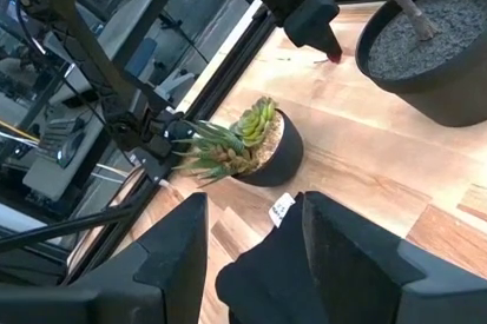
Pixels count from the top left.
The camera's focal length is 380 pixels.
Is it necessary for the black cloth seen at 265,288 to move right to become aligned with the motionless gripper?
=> No
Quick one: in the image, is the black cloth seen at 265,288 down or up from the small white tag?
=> down
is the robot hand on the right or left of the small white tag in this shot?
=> left
